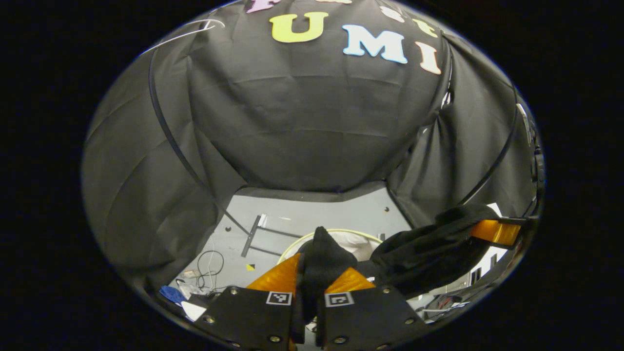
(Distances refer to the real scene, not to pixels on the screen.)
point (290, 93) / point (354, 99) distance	0.332 metres.
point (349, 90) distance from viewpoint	0.668 metres.
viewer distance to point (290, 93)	0.681 metres.
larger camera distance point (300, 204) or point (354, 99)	Point (300, 204).
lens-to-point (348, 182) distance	1.124 metres.
